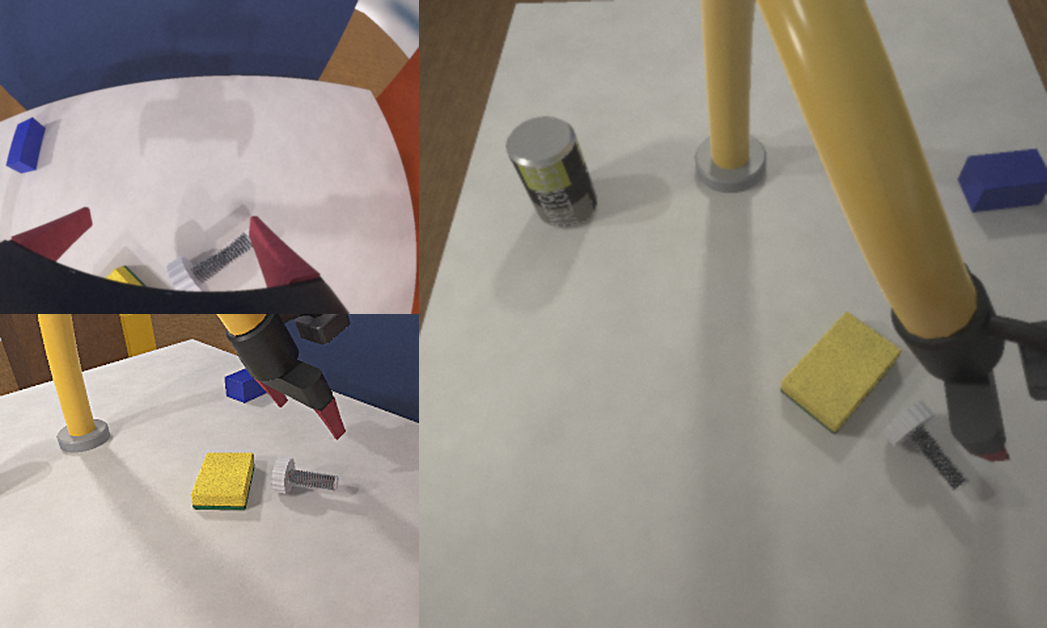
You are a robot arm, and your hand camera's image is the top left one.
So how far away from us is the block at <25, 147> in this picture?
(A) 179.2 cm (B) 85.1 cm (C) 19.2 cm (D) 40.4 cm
C
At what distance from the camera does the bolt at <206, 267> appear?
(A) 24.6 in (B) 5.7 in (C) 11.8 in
B
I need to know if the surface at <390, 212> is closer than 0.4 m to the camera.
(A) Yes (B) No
A
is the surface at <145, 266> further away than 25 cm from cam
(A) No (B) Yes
A
